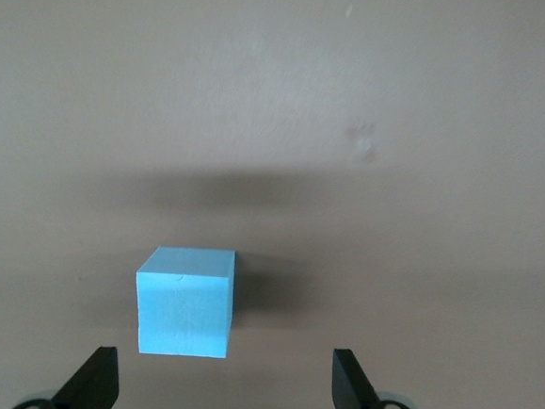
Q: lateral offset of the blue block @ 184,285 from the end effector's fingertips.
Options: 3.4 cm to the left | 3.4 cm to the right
3.4 cm to the left
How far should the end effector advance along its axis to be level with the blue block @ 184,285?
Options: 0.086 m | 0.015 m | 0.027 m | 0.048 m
0.086 m
